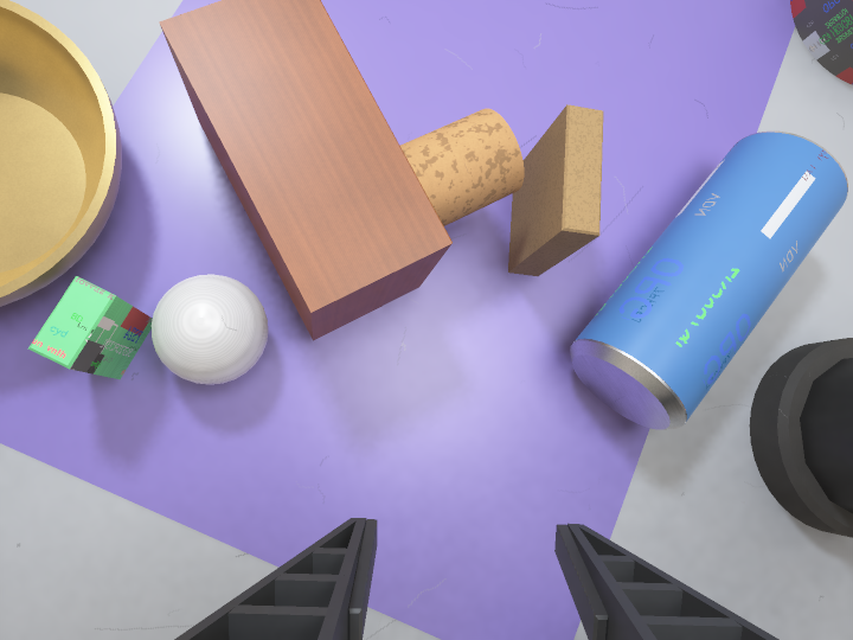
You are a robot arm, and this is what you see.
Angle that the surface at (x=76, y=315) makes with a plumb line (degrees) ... 90
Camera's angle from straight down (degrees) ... 14
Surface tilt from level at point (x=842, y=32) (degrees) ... 89
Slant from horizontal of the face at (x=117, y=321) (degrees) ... 90
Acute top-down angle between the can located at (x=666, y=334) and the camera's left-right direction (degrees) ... 49
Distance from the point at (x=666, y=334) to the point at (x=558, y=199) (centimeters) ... 6.4
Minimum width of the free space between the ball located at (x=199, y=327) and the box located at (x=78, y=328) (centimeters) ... 0.5
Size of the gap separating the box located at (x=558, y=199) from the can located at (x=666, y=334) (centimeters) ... 2.6
